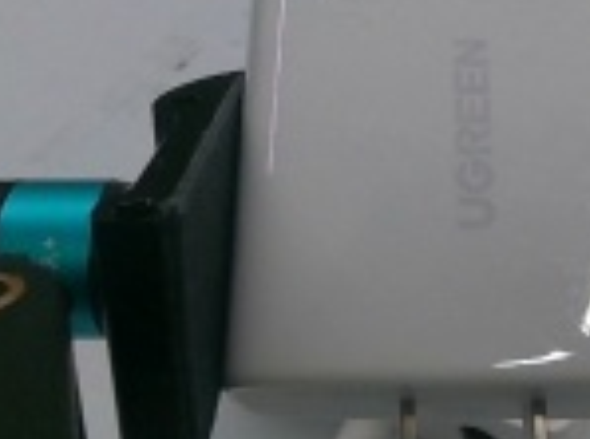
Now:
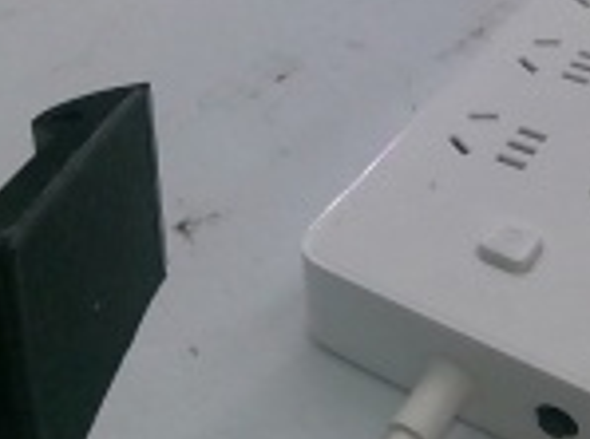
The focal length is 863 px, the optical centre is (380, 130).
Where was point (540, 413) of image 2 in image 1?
[463, 431]
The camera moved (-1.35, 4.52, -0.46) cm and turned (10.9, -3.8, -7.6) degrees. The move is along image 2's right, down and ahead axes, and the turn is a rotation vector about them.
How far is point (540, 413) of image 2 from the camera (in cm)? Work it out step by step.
Match in image 1: (463, 431)
Lens distortion: small
With the camera's turn undone = (463, 431) rotated by (-10.9, 3.8, 7.6) degrees = (475, 647)
Parallax in y = 647 - 413 = 234 px
Pixels from centre = 647 - 130 = 517 px
Depth = (focal length * move down - pixels from centre * move ahead) / parallax = (863 * 4.52 - 517 * (-0.46)) / 234 = (3900.76 - (-237.82)) / 234 = 4138.58 / 234 = 17.7 cm
